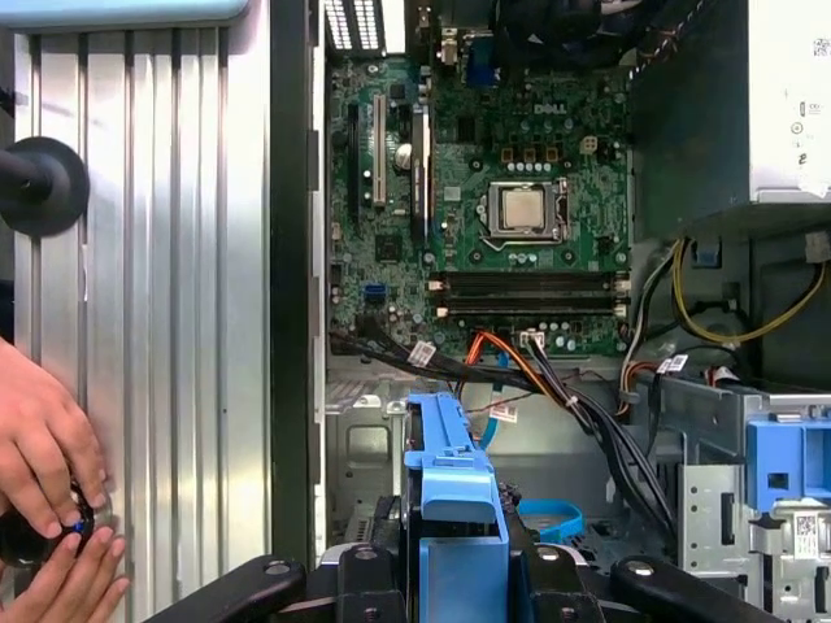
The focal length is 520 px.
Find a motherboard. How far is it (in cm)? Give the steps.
Position in the image: (481, 188)
Opposite edges: (331, 207), (627, 207)
Apparent size = 627 - 331 = 296 px
Actual size: about 24.1 cm
Distance from the camera = focal length * actual size / apparent size = 520 * 24.1 / 296 = 42.3 cm
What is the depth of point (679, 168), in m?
0.355
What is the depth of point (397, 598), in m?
0.094
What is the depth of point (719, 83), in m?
0.305
